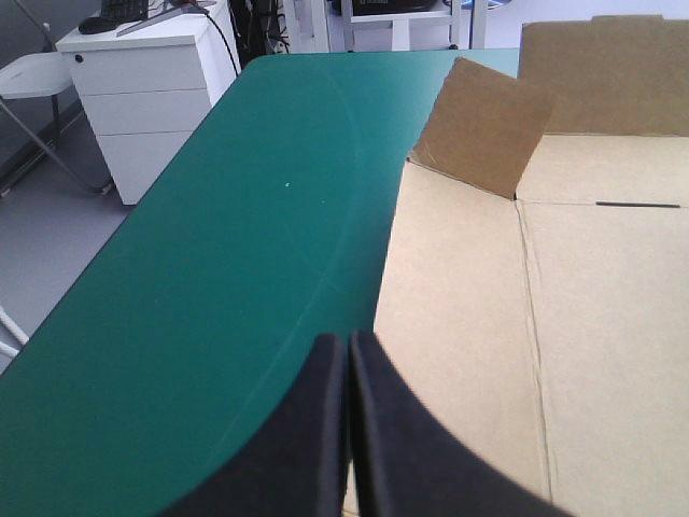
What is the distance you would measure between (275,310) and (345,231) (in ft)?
0.32

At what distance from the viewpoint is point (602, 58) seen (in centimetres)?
47.0

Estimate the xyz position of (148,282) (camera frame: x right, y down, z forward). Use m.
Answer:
(-0.145, 0.038, 0.404)

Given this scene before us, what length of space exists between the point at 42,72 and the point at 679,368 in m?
2.16

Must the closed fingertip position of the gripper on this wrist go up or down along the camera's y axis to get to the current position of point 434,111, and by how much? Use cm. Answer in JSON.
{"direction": "up", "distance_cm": 12.5}

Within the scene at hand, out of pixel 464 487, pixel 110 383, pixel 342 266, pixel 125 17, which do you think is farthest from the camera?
pixel 125 17

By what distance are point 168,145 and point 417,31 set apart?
1.83 meters

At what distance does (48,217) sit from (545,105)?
78.08 inches

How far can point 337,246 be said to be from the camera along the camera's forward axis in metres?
0.42

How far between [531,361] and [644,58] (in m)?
0.31

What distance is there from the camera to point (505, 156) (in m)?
0.42

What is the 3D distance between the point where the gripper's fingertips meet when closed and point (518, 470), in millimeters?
193

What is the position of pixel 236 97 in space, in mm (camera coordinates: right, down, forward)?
(-128, -166, 658)

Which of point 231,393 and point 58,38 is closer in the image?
point 231,393

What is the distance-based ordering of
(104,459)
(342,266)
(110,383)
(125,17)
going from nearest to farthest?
(104,459) < (110,383) < (342,266) < (125,17)

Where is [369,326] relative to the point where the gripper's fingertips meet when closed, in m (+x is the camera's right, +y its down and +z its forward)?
(0.018, 0.031, 0.232)

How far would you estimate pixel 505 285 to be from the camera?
366 mm

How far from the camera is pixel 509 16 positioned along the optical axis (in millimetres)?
3023

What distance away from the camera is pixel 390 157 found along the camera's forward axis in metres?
0.52

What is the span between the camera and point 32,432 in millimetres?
313

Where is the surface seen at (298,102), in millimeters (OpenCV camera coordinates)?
(-49, -153, 632)

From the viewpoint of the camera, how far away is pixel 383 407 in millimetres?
84

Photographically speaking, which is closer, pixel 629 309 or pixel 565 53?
pixel 629 309

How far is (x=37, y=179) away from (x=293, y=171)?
2060 millimetres

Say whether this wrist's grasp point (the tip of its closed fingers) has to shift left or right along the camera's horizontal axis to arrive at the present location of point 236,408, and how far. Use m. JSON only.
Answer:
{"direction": "left", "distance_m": 0.062}

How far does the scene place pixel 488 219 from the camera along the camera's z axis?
1.377 ft

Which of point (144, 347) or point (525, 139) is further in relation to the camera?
point (525, 139)
